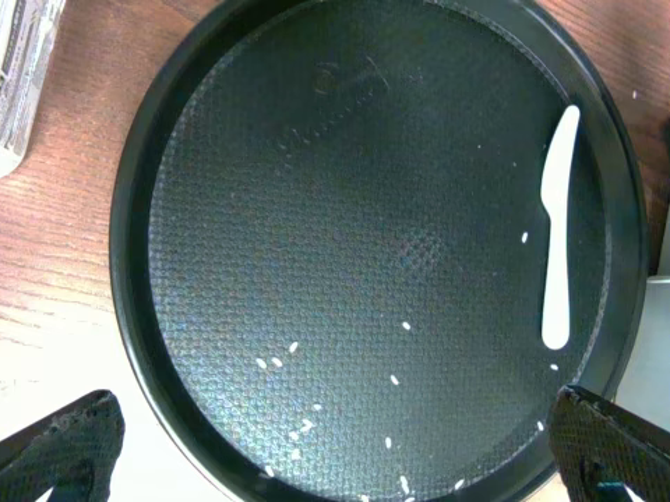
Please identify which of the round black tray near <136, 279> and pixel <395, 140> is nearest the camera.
round black tray near <136, 279>
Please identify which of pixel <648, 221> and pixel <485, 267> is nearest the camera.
pixel <485, 267>
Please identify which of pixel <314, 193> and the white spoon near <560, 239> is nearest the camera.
pixel <314, 193>
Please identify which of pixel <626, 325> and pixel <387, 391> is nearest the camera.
pixel <387, 391>
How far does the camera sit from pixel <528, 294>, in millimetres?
319
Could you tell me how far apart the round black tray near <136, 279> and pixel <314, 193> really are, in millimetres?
108
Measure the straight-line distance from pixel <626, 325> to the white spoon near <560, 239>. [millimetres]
84
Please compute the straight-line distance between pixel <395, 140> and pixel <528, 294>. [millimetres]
145
